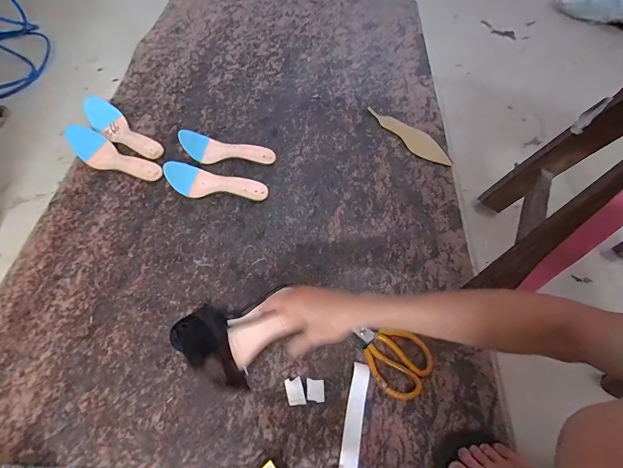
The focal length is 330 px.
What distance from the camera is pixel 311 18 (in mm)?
1131

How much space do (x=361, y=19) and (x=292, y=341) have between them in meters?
1.17

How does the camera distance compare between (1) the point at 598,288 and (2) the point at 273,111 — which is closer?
(1) the point at 598,288

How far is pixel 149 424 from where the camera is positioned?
0.51 metres

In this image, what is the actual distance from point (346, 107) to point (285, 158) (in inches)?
10.11

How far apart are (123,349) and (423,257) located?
59.4 cm

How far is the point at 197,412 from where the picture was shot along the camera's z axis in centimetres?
52.0

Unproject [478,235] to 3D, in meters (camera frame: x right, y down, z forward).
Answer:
(0.367, 0.003, 0.716)

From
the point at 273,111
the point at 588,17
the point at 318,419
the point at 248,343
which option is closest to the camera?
the point at 248,343

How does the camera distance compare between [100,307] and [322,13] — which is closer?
[100,307]

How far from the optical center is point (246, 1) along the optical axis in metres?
1.19

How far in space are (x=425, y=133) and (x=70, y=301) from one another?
2.886ft

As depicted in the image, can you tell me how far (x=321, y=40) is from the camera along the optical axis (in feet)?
3.53

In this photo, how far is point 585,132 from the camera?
20.33 inches

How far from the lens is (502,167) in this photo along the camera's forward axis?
965 mm

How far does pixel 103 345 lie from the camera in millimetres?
565

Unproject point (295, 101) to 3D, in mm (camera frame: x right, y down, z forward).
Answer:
(-44, -370, 911)

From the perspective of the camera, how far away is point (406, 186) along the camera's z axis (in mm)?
778

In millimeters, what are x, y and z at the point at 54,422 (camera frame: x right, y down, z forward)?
(-397, 291, 503)

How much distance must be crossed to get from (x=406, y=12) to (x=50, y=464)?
1492 mm

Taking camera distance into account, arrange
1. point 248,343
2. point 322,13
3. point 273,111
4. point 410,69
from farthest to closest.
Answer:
point 322,13
point 410,69
point 273,111
point 248,343

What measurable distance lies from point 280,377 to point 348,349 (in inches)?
4.97

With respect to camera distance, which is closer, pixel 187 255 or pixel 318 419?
pixel 318 419
